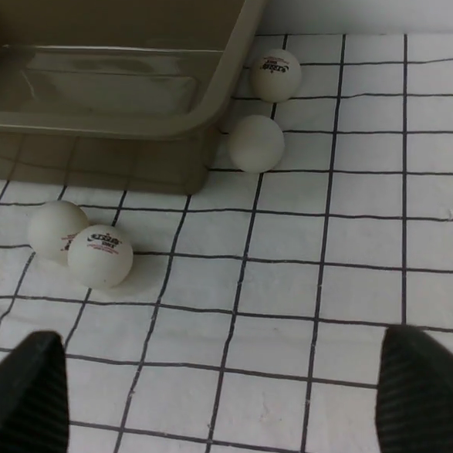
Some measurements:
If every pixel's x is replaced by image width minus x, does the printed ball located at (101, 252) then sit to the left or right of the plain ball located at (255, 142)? Right
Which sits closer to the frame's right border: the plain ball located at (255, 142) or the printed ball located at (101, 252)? The plain ball
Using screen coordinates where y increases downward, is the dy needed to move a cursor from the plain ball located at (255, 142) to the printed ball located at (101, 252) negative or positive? Positive
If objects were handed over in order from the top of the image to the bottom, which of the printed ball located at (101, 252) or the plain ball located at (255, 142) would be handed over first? The plain ball
